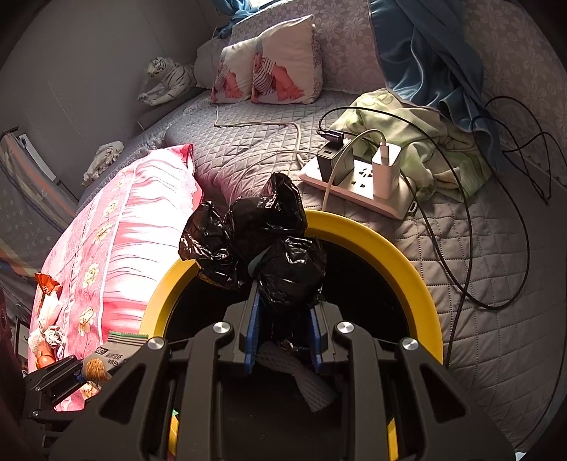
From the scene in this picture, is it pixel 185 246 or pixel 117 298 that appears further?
pixel 117 298

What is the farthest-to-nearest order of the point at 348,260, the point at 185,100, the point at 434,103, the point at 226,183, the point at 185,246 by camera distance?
the point at 185,100
the point at 226,183
the point at 434,103
the point at 348,260
the point at 185,246

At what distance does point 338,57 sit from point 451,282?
80.3 cm

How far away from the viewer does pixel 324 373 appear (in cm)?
6.5

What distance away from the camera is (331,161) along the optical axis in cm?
29.4

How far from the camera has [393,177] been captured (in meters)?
0.258

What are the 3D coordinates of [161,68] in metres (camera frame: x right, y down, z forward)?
(-1.119, -1.488, 1.348)

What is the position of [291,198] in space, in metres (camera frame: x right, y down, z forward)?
(0.005, -0.018, 0.124)

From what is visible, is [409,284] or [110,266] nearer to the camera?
[409,284]

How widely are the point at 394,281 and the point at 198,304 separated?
0.666 feet

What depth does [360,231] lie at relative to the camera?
7.10 inches

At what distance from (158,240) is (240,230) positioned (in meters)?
0.251

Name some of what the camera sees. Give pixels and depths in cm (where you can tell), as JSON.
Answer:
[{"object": "snack packet", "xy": [110, 358]}, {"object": "white power strip", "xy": [354, 181], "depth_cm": 32.6}, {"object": "crumpled black plastic bag", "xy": [262, 234], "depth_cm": 12.0}, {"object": "crumpled pale green cloth", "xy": [425, 142], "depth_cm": 28.8}, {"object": "grey quilted spread", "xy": [478, 266]}]

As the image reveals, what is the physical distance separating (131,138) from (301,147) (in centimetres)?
213.9

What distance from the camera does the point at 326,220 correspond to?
19.9cm

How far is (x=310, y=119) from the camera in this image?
22.86 inches

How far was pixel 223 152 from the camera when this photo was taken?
58.7 cm

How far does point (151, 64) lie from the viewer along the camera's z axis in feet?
4.133
